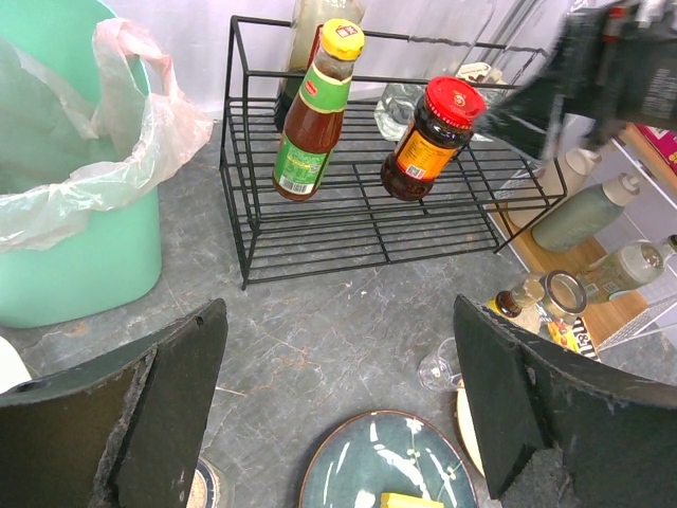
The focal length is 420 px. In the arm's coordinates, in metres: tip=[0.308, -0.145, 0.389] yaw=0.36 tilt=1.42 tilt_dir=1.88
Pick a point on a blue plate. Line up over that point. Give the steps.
Blue plate: at (382, 452)
Going straight down, the gripper lands at: (251, 441)
Gap right in the image ≈ 0.153 m
Gap up in the image ≈ -0.010 m
Image right, in the arm's axes = (cos(yaw), sin(yaw)) = (cos(0.36), sin(0.36)) = (0.936, 0.352)
Image up, in the arm's axes = (-sin(yaw), cos(yaw)) = (-0.352, 0.936)
Move = gap right × image right + gap up × image up = 0.153 × (0.936, 0.352) + (-0.010) × (-0.352, 0.936) = (0.147, 0.044) m
Target = tip + move = (0.308, -0.145) + (0.147, 0.044) = (0.455, -0.101) m
Distance to move = √(0.147² + 0.044²) = 0.153 m
Lined up already (within 0.02 m)? 0.153 ≥ 0.02, so no
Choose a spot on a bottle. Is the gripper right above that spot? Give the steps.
Bottle: at (313, 122)
Going straight down, the gripper lands at: (251, 441)
Gap right in the image ≈ 0.009 m
Gap up in the image ≈ 0.224 m
Image right, in the arm's axes = (cos(yaw), sin(yaw)) = (cos(0.36), sin(0.36)) = (0.936, 0.352)
Image up, in the arm's axes = (-sin(yaw), cos(yaw)) = (-0.352, 0.936)
Move = gap right × image right + gap up × image up = 0.009 × (0.936, 0.352) + 0.224 × (-0.352, 0.936) = (-0.070, 0.213) m
Target = tip + move = (0.308, -0.145) + (-0.070, 0.213) = (0.238, 0.068) m
Distance to move = √((-0.070)² + 0.213²) = 0.224 m
Lined up (within 0.02 m)? 0.224 ≥ 0.02, so no
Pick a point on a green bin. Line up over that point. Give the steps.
Green bin: at (104, 267)
Going straight down, the gripper lands at: (251, 441)
Gap right in the image ≈ -0.159 m
Gap up in the image ≈ 0.130 m
Image right, in the arm's axes = (cos(yaw), sin(yaw)) = (cos(0.36), sin(0.36)) = (0.936, 0.352)
Image up, in the arm's axes = (-sin(yaw), cos(yaw)) = (-0.352, 0.936)
Move = gap right × image right + gap up × image up = -0.159 × (0.936, 0.352) + 0.130 × (-0.352, 0.936) = (-0.195, 0.066) m
Target = tip + move = (0.308, -0.145) + (-0.195, 0.066) = (0.113, -0.079) m
Distance to move = √((-0.195)² + 0.066²) = 0.206 m
Lined up already (within 0.02 m)? 0.206 ≥ 0.02, so no
